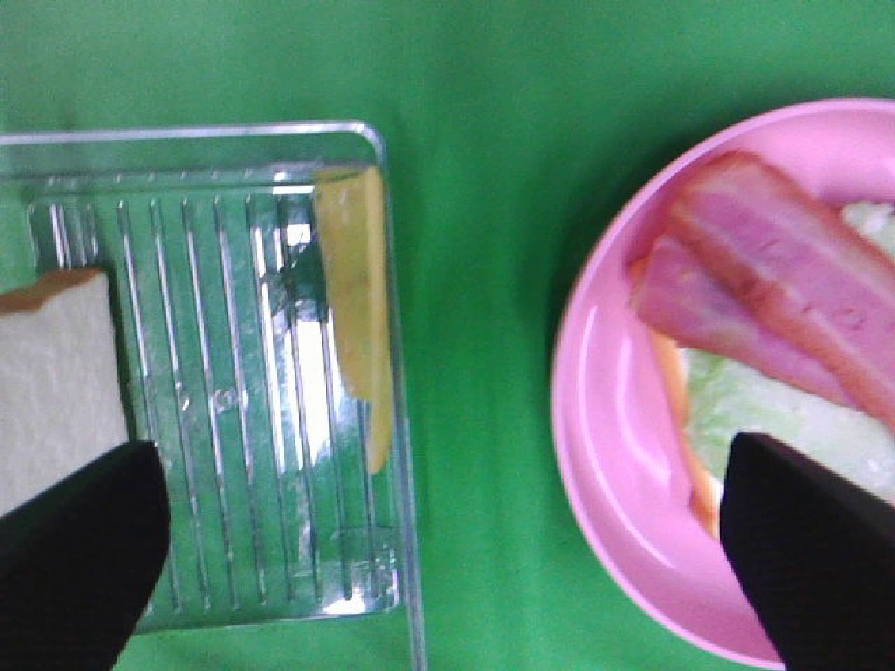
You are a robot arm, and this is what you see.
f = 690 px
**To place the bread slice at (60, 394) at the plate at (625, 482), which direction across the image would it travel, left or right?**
right

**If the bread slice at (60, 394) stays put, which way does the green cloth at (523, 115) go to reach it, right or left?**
left

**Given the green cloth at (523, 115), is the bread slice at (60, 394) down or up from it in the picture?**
down

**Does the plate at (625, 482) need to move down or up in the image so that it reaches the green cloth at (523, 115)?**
up

